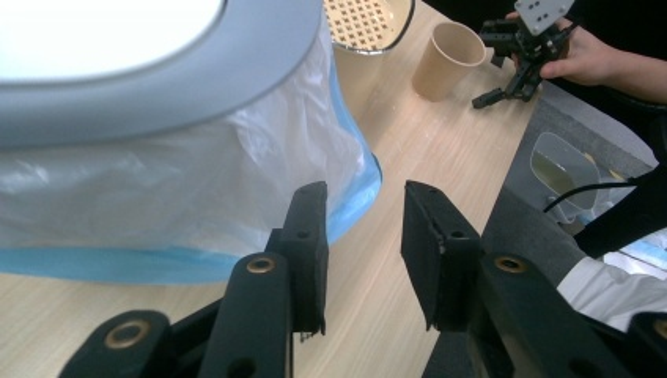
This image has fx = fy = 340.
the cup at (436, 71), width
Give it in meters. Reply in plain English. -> A grasp on the cup at (436, 71) requires a jaw opening of about 0.057 m.
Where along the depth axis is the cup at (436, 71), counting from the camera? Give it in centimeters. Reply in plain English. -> The distance from the camera to the cup at (436, 71) is 42.4 cm.
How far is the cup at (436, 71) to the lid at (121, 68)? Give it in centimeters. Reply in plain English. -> A straight line from the cup at (436, 71) to the lid at (121, 68) would be 39.5 cm long.
